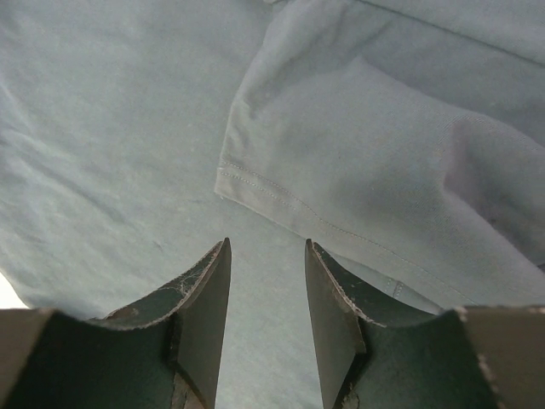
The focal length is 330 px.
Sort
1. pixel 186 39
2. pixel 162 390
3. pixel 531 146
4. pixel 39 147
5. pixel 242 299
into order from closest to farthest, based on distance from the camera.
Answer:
pixel 162 390 < pixel 531 146 < pixel 186 39 < pixel 242 299 < pixel 39 147

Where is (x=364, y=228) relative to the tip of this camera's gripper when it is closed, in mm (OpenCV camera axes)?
(53, -8, 34)

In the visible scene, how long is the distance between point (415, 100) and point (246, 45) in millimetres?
96

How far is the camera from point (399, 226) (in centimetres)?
17.1

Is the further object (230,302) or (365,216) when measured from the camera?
(230,302)

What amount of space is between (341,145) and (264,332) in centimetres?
12.8

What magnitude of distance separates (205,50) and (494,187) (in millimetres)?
170

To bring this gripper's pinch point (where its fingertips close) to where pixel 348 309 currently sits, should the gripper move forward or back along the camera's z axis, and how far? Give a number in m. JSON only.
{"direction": "back", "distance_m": 0.073}

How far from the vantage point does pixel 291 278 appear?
20.3cm

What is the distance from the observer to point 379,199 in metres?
0.172

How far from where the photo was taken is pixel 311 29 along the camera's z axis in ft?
0.570

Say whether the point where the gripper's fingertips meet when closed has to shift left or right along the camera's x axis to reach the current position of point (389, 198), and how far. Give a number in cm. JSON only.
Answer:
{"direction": "right", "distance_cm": 6.1}

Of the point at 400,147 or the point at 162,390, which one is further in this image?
the point at 400,147

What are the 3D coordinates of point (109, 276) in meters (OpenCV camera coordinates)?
(-0.118, 0.052, 0.243)

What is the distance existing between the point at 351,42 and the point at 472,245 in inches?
4.59

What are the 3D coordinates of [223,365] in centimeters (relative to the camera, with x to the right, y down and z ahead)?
(-3.3, 11.0, 22.9)

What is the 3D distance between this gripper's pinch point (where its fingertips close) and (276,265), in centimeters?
5.8

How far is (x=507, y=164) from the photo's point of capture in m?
0.148

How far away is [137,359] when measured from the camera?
0.051 m

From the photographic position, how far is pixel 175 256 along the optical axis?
0.223 meters

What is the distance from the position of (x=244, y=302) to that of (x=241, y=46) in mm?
155

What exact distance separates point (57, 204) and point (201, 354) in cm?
21.4

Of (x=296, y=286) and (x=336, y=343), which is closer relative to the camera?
(x=336, y=343)

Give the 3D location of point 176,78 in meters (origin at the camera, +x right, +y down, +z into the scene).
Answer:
(-0.057, -0.077, 0.201)

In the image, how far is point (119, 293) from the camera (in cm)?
24.3

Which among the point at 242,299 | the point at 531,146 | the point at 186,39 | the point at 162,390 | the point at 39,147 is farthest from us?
the point at 39,147

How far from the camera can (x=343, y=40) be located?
17.1cm
